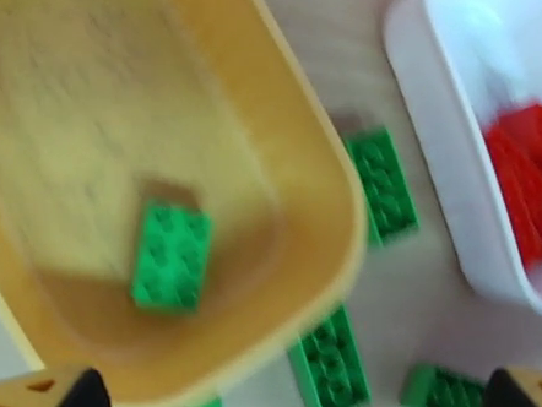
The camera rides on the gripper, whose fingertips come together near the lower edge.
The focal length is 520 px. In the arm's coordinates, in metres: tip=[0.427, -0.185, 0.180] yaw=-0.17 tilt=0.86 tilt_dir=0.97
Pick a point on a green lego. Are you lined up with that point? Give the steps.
Green lego: pixel (324, 358)
Going straight down, the gripper lands at: (145, 329)
Gap right in the image ≈ 0.092 m
Gap up in the image ≈ -0.016 m
Image right, in the arm's axes = (cos(yaw), sin(yaw)) = (cos(-0.17), sin(-0.17)) = (0.986, -0.169)
Image up, in the arm's axes = (-sin(yaw), cos(yaw)) = (0.169, 0.986)
Move = gap right × image right + gap up × image up = 0.092 × (0.986, -0.169) + (-0.016) × (0.169, 0.986) = (0.088, -0.031) m
New position = tip + move = (0.427, -0.185) + (0.088, -0.031) = (0.515, -0.216) m
Distance to move = √(0.088² + (-0.031)²) = 0.093 m
Lined up (within 0.02 m)? 0.093 ≥ 0.02, so no
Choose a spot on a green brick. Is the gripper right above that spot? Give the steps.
Green brick: pixel (391, 213)
Going straight down, the gripper lands at: (145, 329)
Gap right in the image ≈ 0.135 m
Gap up in the image ≈ 0.065 m
Image right, in the arm's axes = (cos(yaw), sin(yaw)) = (cos(-0.17), sin(-0.17)) = (0.986, -0.169)
Image up, in the arm's axes = (-sin(yaw), cos(yaw)) = (0.169, 0.986)
Move = gap right × image right + gap up × image up = 0.135 × (0.986, -0.169) + 0.065 × (0.169, 0.986) = (0.144, 0.041) m
New position = tip + move = (0.427, -0.185) + (0.144, 0.041) = (0.571, -0.144) m
Distance to move = √(0.144² + 0.041²) = 0.150 m
Lined up (within 0.02 m)? 0.150 ≥ 0.02, so no
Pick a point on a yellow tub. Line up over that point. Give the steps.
Yellow tub: pixel (96, 63)
Going straight down, the gripper lands at: (145, 329)
Gap right in the image ≈ -0.036 m
Gap up in the image ≈ 0.133 m
Image right, in the arm's axes = (cos(yaw), sin(yaw)) = (cos(-0.17), sin(-0.17)) = (0.986, -0.169)
Image up, in the arm's axes = (-sin(yaw), cos(yaw)) = (0.169, 0.986)
Move = gap right × image right + gap up × image up = -0.036 × (0.986, -0.169) + 0.133 × (0.169, 0.986) = (-0.013, 0.137) m
New position = tip + move = (0.427, -0.185) + (-0.013, 0.137) = (0.414, -0.048) m
Distance to move = √((-0.013)² + 0.137²) = 0.138 m
Lined up to begin with (within 0.02 m)? 0.138 ≥ 0.02, so no
